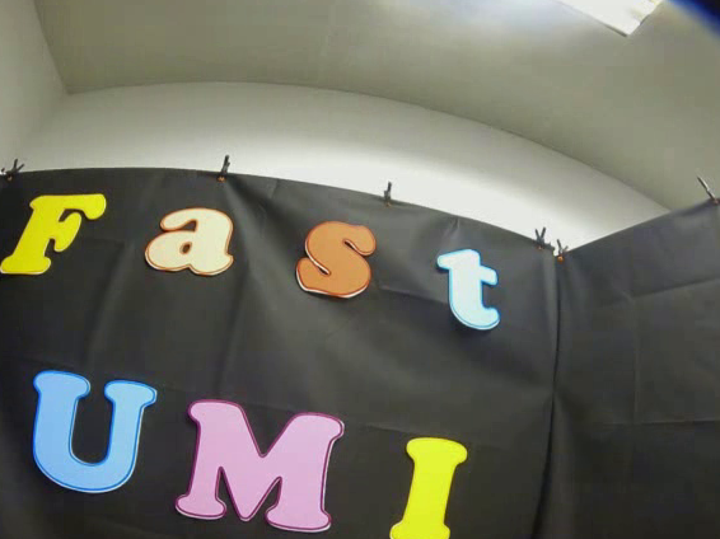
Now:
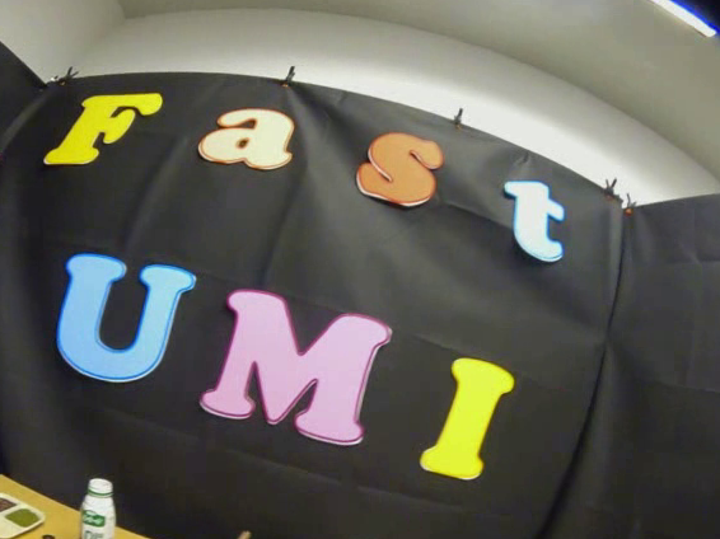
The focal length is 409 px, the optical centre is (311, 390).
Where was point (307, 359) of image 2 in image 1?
[269, 459]
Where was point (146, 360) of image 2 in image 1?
[120, 471]
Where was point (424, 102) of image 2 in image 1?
[353, 180]
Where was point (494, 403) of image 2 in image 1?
[451, 474]
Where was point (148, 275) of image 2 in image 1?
[111, 390]
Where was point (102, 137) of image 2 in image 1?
[52, 245]
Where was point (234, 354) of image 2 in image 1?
[201, 461]
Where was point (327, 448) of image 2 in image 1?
[299, 536]
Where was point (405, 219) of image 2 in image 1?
[345, 310]
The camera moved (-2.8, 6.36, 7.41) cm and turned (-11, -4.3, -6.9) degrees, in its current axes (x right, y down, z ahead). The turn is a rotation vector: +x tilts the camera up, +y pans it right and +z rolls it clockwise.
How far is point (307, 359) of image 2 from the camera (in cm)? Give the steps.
Match in image 1: (269, 459)
Lens distortion: too large to triangulate
Depth ≈ 93.3 cm
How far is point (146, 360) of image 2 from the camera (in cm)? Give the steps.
Match in image 1: (120, 471)
Lens distortion: too large to triangulate
Depth ≈ 89.9 cm
